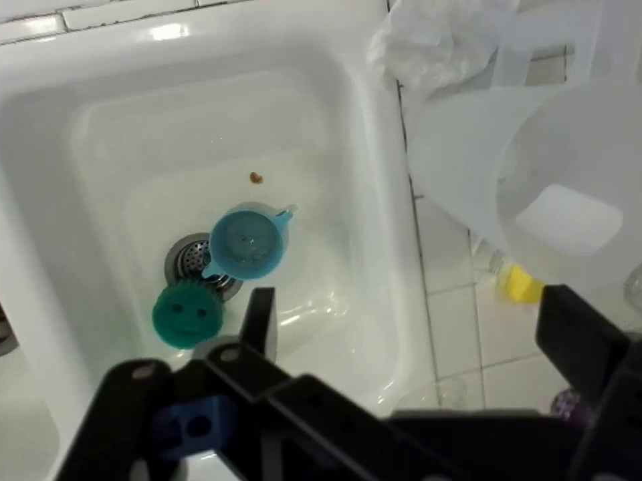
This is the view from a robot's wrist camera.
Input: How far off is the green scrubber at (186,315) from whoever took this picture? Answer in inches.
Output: 26.6 in
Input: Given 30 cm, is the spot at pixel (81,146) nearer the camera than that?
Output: no
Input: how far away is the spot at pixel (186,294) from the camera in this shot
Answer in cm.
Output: 66.8 cm
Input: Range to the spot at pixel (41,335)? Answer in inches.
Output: 20.3 in
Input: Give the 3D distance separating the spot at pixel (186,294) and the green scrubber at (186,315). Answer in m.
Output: 0.030 m
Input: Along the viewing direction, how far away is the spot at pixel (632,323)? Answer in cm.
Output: 64.1 cm
